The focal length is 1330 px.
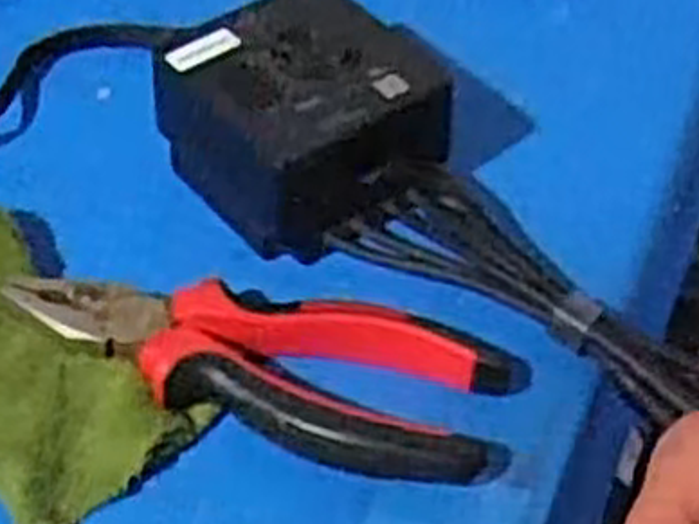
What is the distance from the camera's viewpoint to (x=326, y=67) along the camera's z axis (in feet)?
1.482

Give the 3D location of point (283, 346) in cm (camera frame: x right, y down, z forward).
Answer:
(-2.1, 2.7, 41.5)

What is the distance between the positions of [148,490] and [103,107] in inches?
7.02

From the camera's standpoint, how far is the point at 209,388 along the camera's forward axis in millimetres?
396

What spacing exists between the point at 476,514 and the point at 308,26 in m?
0.183

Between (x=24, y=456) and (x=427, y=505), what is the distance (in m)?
0.117

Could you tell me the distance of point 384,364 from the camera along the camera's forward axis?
1.367 ft

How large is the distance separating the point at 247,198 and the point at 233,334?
0.197ft

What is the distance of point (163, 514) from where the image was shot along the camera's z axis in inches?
14.88

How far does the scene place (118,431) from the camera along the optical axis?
38.8cm

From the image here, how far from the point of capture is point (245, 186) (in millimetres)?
450

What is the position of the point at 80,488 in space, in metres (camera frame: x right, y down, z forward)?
(-0.078, 0.066, 0.380)

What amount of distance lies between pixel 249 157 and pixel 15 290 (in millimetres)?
88

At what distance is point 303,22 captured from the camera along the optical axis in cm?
46.6

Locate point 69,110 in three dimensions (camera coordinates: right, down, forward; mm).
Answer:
(-105, -56, 504)

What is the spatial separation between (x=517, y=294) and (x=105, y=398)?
134mm

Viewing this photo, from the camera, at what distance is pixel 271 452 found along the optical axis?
0.394m

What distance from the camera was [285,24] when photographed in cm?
46.4
